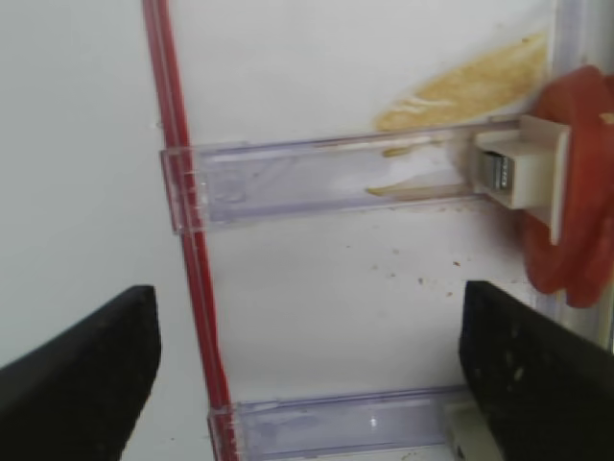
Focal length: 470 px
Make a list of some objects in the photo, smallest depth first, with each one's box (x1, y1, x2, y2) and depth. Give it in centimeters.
- white plastic block: [471, 115, 571, 245]; 16.6 cm
- red plastic object: [523, 66, 614, 308]; 17.1 cm
- clear plastic strip: [552, 0, 592, 79]; 19.2 cm
- red strip: [143, 0, 230, 408]; 19.3 cm
- white plastic block: [445, 402, 504, 461]; 22.2 cm

